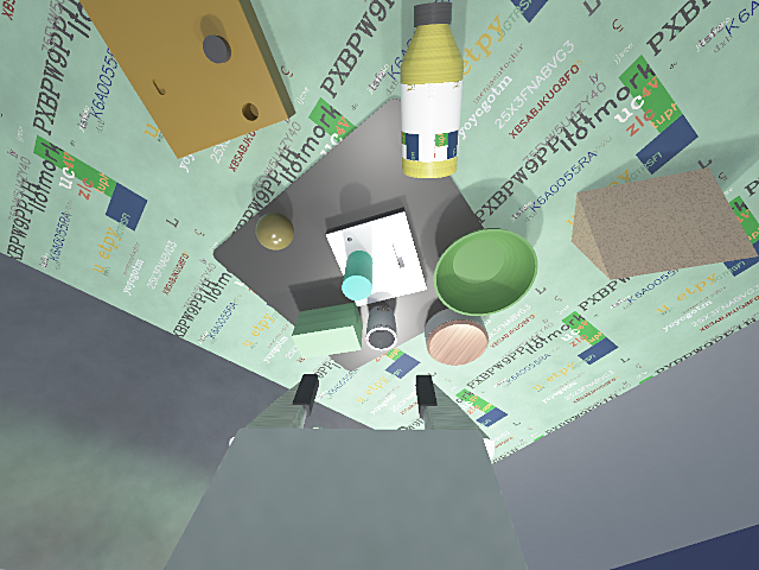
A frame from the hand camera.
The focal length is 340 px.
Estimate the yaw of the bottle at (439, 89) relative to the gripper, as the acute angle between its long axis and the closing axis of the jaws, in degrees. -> ~87°.
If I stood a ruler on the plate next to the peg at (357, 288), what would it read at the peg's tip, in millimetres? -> ~56 mm.
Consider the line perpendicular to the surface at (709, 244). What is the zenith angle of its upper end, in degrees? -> ~54°.
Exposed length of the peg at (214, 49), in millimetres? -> ~10 mm.
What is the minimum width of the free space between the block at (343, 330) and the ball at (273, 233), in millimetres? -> ~110 mm.
